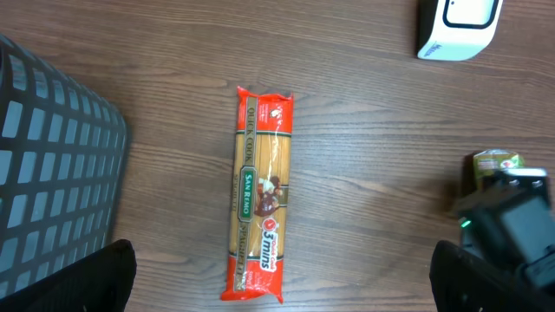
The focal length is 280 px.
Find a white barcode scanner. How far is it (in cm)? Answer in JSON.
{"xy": [457, 21], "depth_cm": 39.0}
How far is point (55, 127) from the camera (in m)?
0.256
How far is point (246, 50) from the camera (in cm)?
45.4
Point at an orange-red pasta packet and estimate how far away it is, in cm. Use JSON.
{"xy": [264, 120], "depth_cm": 41.7}
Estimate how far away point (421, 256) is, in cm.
44.3
